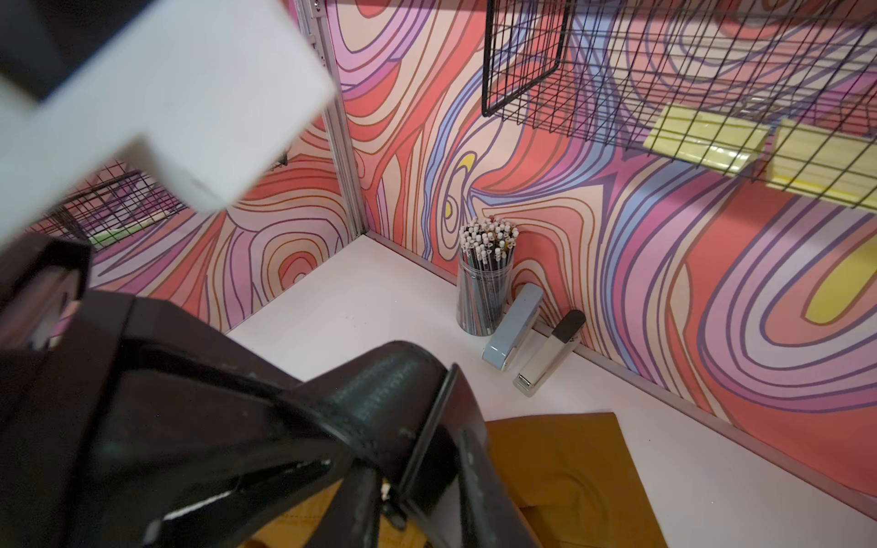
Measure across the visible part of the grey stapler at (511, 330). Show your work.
Real span ≈ 15.1 cm
Edges: (492, 364), (539, 286)
Apparent span = √((539 - 492)² + (364 - 286)²) = 91 px
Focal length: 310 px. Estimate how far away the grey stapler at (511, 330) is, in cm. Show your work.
Distance = focal length · real span / apparent span = 310 · 15.1 / 91 = 51.4 cm
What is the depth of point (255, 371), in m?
0.089
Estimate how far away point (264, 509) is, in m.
0.093
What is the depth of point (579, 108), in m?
0.376
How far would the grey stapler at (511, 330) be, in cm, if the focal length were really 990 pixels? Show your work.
Distance = focal length · real span / apparent span = 990 · 15.1 / 91 = 164.3 cm
